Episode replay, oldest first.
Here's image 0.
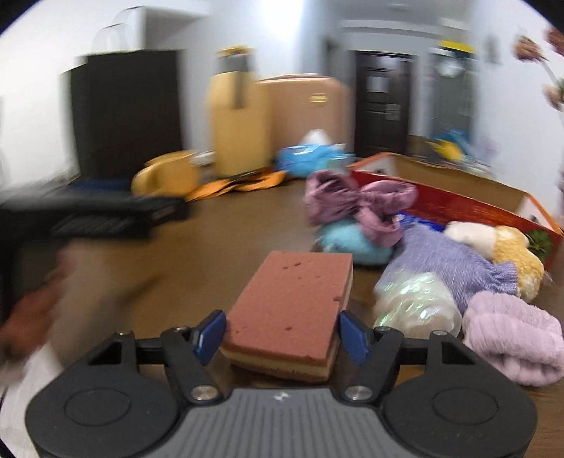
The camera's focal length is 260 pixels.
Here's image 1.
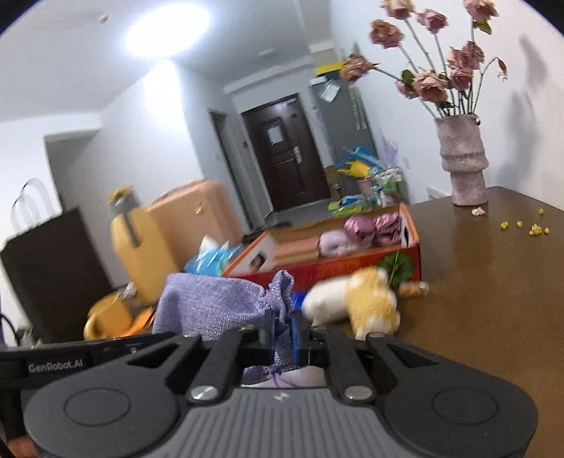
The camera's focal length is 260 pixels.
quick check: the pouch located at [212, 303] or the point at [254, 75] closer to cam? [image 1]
The pouch located at [212, 303]
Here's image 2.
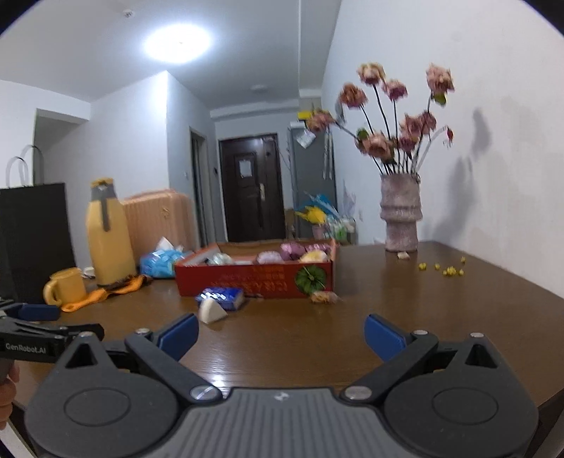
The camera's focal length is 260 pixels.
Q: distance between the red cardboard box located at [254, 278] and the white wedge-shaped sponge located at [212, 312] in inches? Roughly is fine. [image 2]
4 inches
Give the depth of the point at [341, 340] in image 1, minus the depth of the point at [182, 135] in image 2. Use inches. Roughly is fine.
-119 inches
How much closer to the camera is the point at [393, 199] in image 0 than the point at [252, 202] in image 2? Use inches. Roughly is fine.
186 inches
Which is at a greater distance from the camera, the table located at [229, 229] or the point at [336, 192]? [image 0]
The table located at [229, 229]
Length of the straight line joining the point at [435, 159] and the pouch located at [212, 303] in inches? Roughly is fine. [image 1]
57 inches
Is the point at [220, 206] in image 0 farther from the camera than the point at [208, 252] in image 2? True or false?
False
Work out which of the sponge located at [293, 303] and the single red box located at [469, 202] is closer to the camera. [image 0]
The sponge
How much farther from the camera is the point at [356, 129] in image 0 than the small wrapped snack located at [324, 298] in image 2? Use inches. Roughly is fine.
151 inches
